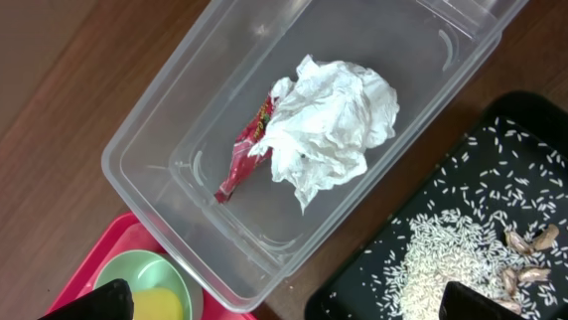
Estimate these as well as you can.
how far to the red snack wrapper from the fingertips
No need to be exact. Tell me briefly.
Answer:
About 24 centimetres.
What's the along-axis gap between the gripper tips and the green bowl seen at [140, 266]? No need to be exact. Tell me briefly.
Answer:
It's 20 centimetres.
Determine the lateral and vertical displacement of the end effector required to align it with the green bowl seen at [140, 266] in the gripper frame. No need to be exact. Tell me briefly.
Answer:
Shift 16 centimetres to the left and 16 centimetres down.
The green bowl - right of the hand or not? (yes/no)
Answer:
no
